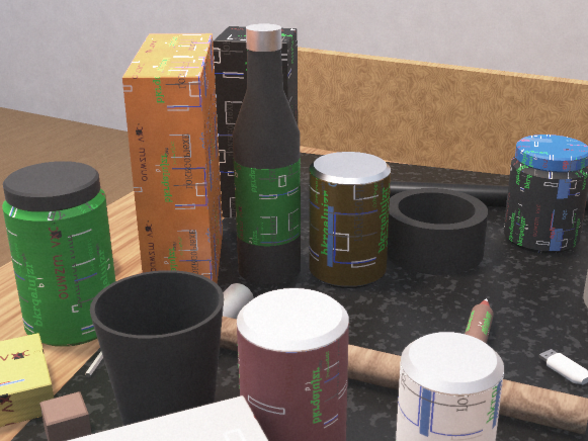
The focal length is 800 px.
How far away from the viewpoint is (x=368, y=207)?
2.312ft

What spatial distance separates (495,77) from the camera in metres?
1.026

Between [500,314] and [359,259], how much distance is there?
0.133m

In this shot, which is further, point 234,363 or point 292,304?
point 234,363

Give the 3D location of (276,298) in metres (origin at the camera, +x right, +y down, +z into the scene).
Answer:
(-0.010, 0.048, 0.487)

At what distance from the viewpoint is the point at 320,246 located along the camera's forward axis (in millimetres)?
731

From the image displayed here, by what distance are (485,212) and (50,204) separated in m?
0.404

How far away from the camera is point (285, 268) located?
0.747 metres

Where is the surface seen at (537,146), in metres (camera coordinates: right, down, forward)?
(0.241, -0.074, 0.784)

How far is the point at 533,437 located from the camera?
1.804 ft

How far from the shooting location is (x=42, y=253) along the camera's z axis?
2.033 feet

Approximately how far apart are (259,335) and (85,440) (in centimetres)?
11.0

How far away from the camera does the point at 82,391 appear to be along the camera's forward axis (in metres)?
0.606

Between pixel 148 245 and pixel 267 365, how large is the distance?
0.862ft

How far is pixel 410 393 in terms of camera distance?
40.3 centimetres

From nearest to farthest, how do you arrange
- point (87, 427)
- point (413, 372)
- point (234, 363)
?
point (413, 372) < point (87, 427) < point (234, 363)
